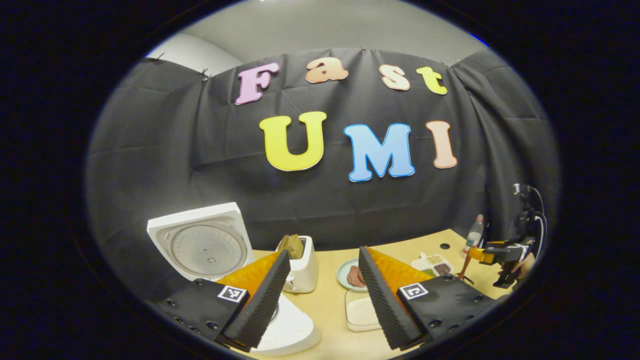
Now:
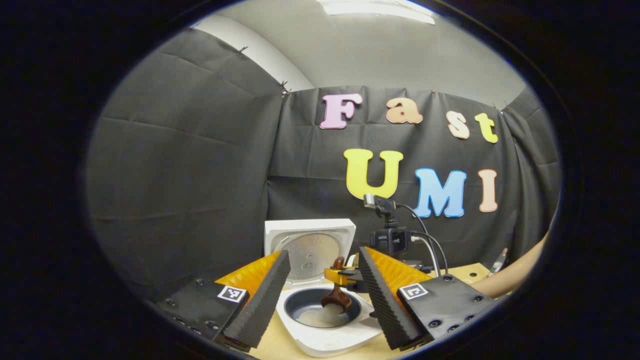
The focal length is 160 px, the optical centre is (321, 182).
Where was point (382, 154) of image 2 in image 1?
[301, 117]
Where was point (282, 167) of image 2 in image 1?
[203, 154]
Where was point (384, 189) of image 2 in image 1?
[309, 155]
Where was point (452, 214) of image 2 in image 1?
[400, 174]
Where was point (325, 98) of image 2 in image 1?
[240, 74]
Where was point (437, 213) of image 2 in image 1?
[380, 174]
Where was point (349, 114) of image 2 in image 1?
[264, 84]
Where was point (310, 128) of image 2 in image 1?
[226, 107]
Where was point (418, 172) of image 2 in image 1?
[347, 130]
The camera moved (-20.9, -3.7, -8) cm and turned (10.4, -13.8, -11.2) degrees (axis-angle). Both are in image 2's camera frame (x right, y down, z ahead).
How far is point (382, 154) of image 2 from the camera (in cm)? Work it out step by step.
Match in image 1: (301, 117)
Lens distortion: too large to triangulate
Estimated depth ≈ 87.0 cm
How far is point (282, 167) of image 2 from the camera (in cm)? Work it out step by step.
Match in image 1: (203, 154)
Lens distortion: too large to triangulate
Estimated depth ≈ 102.7 cm
